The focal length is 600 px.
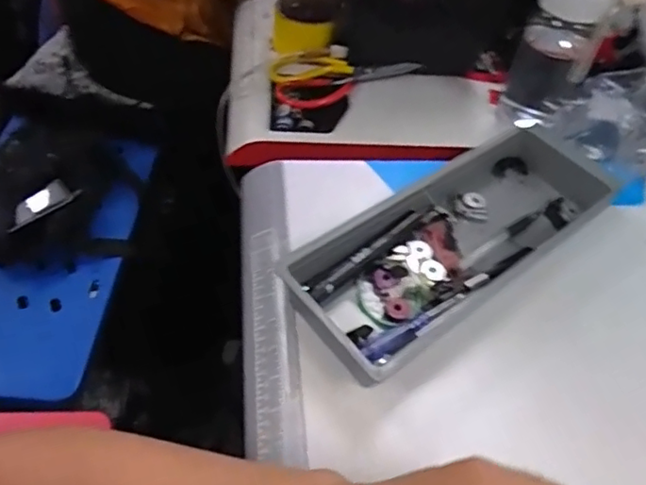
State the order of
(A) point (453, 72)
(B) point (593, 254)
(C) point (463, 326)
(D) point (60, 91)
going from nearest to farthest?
(C) point (463, 326), (B) point (593, 254), (A) point (453, 72), (D) point (60, 91)

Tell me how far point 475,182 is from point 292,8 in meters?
0.31

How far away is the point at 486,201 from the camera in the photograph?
589 millimetres

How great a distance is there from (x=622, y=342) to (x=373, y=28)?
42.3 cm

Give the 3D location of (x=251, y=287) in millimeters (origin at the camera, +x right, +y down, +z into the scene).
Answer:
(-63, 38, 527)

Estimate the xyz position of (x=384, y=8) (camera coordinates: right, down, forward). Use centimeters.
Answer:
(7.0, -26.9, 66.7)

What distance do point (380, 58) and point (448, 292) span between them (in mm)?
336

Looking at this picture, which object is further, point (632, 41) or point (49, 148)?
point (49, 148)

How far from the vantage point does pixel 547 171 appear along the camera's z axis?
62.1 centimetres

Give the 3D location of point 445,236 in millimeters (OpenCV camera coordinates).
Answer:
(113, -7, 554)

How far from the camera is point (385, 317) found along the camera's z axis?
0.50m

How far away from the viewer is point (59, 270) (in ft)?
2.83

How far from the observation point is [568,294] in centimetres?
52.5

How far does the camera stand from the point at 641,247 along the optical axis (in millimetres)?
575

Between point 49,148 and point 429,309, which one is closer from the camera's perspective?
point 429,309

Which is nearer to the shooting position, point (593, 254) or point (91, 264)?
point (593, 254)

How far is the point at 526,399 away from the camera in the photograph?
0.46m

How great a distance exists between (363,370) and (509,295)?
0.505ft

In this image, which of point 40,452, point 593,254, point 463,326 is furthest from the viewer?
point 593,254

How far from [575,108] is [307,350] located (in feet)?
1.32

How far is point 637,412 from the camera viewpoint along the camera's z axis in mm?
470

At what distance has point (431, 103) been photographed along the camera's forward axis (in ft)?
2.36

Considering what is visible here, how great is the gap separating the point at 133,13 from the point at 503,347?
0.91 meters
